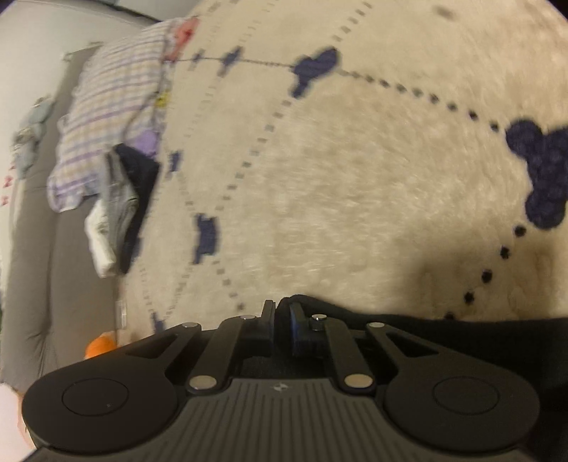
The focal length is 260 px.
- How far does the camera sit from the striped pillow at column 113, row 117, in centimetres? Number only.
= 55.4
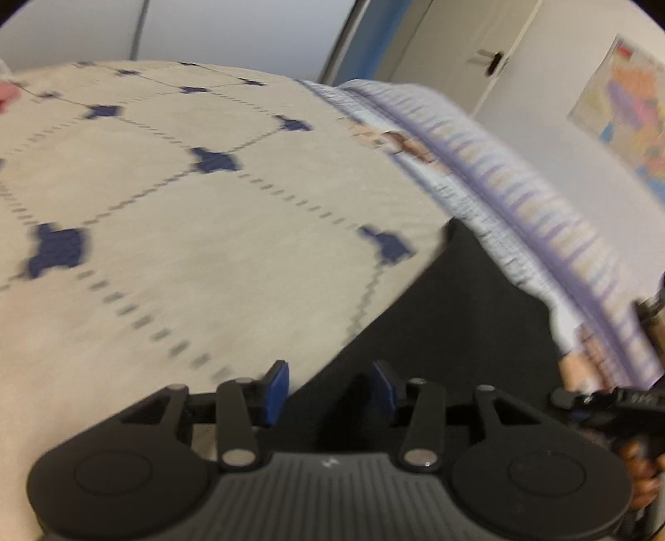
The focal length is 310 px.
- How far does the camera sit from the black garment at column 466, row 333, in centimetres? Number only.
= 23.0
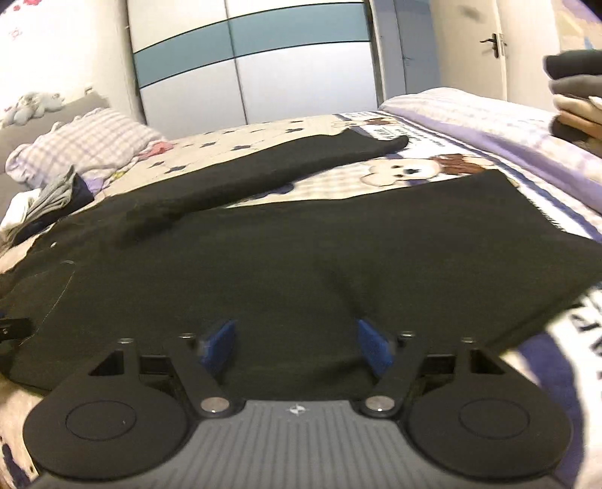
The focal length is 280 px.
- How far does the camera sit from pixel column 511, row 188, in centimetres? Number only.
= 24.8
